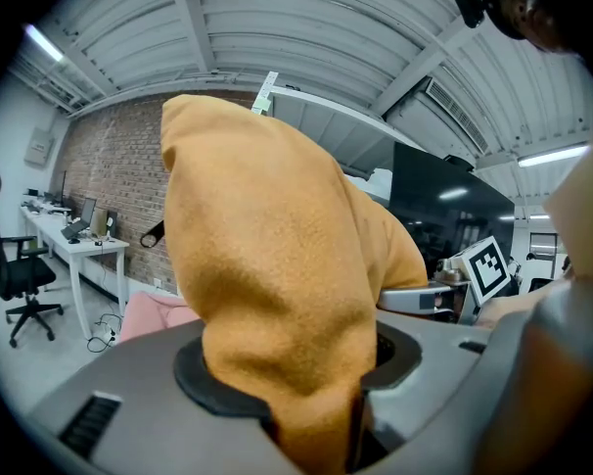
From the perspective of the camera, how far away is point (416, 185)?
0.593m

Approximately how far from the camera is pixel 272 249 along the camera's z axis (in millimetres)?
61

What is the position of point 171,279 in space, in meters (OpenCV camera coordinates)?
(-1.188, 0.399, 1.146)

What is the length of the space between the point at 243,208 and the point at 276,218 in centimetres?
1.5

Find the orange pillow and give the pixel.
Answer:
(282,311)

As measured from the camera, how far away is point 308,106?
684mm

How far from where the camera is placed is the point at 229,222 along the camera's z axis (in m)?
0.061

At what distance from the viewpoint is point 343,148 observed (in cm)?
103.1

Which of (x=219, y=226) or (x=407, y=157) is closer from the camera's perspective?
(x=219, y=226)

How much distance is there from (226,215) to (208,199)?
0.039 feet

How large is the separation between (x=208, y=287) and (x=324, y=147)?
1.296 metres

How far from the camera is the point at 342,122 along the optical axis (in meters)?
0.759

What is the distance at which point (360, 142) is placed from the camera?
2.944 ft

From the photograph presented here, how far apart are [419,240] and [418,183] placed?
28.9 centimetres

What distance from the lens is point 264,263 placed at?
61 millimetres

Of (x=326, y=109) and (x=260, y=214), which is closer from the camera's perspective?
(x=260, y=214)

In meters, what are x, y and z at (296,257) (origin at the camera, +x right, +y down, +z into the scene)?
(0.000, 0.008, 0.061)

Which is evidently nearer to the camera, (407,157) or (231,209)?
(231,209)
